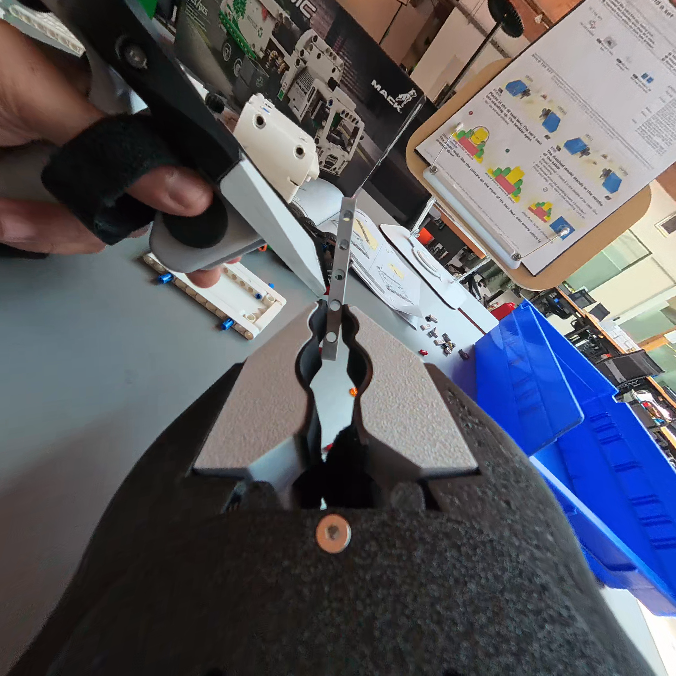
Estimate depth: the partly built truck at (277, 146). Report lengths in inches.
It's 8 inches away.
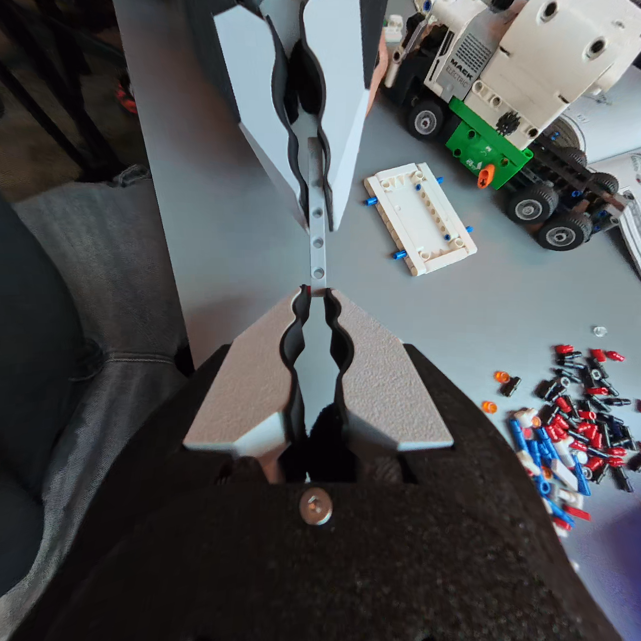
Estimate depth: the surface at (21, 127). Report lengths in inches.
It's 38 inches away.
